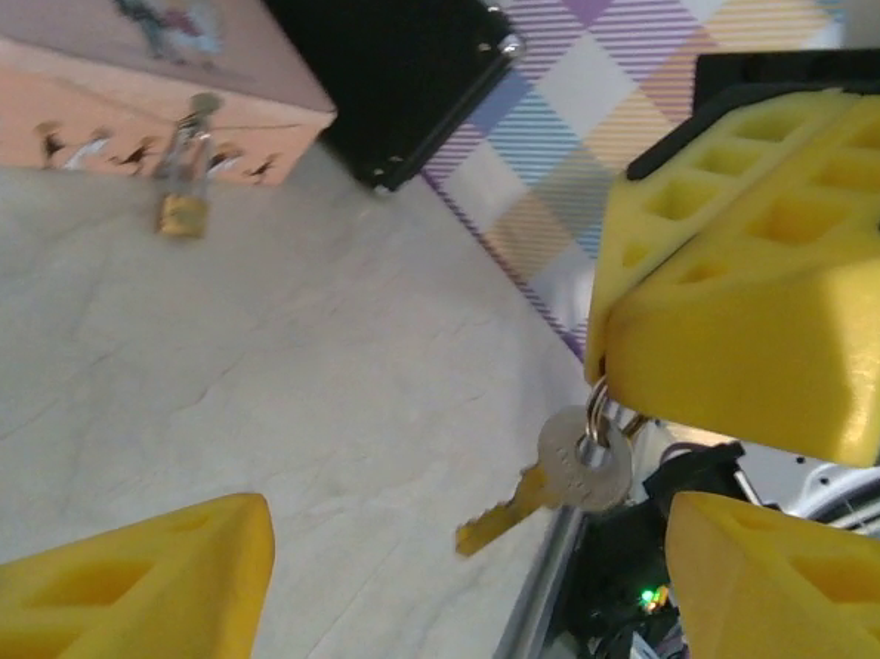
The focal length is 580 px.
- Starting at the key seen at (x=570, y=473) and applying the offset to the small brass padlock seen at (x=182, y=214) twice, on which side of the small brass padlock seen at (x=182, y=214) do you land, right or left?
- Left.
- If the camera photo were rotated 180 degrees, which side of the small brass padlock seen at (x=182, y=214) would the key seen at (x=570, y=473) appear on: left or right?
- Left.
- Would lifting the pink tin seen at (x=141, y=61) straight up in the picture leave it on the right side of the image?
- No.
